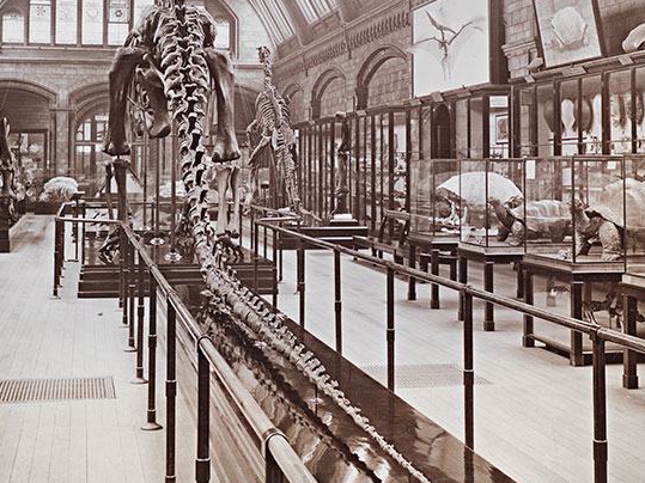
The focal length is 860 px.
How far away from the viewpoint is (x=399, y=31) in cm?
1736

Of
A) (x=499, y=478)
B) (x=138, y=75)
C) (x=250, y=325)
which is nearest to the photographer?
(x=499, y=478)

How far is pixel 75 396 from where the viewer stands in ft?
15.2

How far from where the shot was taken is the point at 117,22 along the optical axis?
17.8m

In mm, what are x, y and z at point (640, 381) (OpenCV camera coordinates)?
(1839, 813, 5008)

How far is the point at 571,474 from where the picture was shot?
3.43 metres

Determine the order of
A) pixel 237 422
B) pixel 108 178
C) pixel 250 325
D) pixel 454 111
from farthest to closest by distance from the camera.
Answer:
pixel 454 111 > pixel 108 178 > pixel 250 325 > pixel 237 422

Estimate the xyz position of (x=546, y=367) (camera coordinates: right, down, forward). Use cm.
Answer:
(140, 79, 540)

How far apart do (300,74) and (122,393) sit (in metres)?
19.7

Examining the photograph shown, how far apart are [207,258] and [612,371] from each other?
2.56 meters

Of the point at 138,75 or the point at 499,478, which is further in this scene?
the point at 138,75

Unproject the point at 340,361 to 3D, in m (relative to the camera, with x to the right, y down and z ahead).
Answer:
(0.10, 0.64, 4.61)

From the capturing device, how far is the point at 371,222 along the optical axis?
14723 mm

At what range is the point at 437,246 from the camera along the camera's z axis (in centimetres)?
818

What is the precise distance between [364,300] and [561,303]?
2022mm

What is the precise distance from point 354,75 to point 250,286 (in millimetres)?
12421

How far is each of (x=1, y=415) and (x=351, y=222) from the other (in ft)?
33.2

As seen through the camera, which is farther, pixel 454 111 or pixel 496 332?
pixel 454 111

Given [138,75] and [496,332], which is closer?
[496,332]

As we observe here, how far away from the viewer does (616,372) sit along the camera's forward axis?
528cm

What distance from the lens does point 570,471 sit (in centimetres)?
346

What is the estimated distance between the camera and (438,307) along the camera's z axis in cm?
782

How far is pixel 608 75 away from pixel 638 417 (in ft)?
19.5
